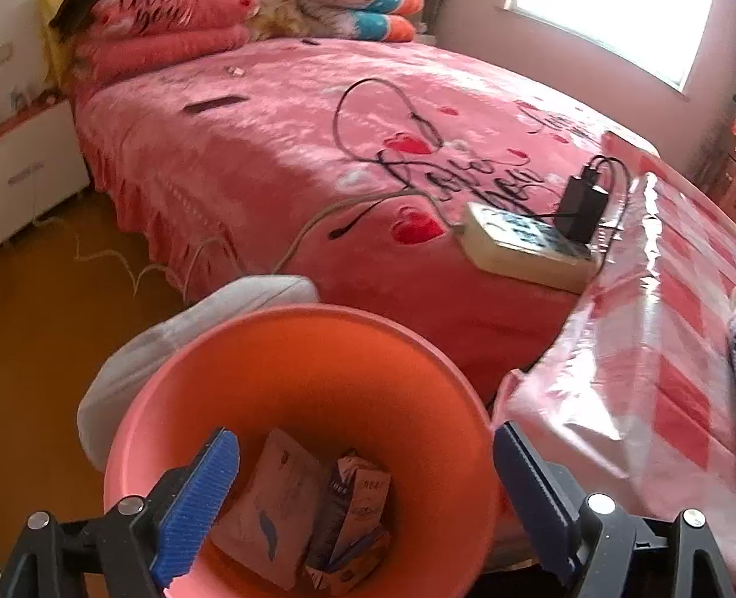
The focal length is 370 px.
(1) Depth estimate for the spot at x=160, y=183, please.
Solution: 57.5 cm.
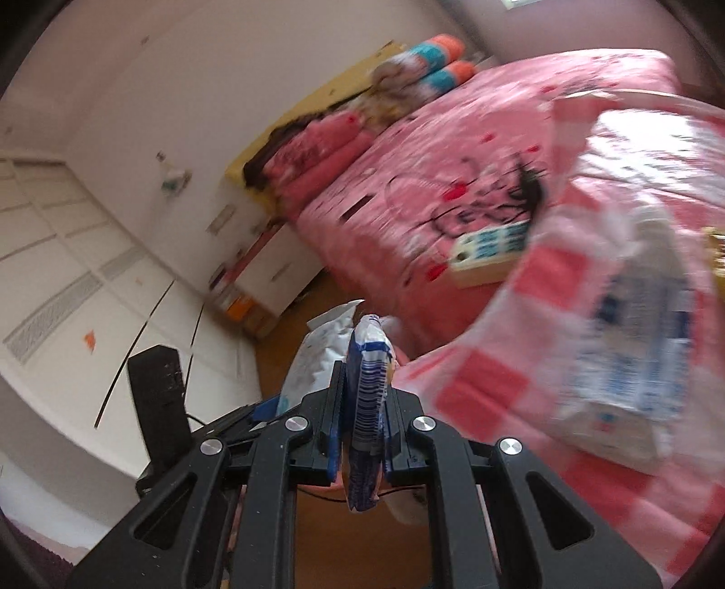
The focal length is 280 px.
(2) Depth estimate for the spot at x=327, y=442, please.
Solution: 7.2 cm.
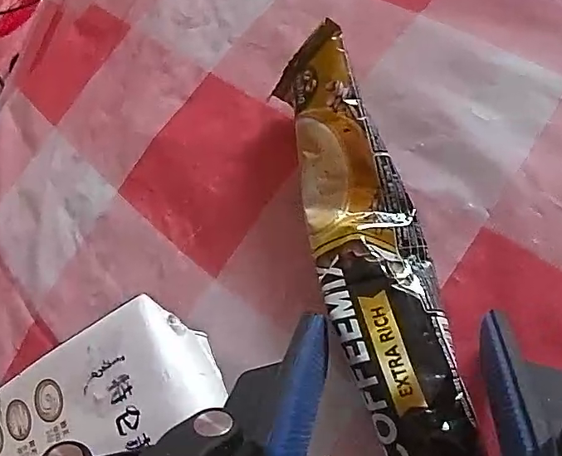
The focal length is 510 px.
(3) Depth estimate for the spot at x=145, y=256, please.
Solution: 16.6 cm.
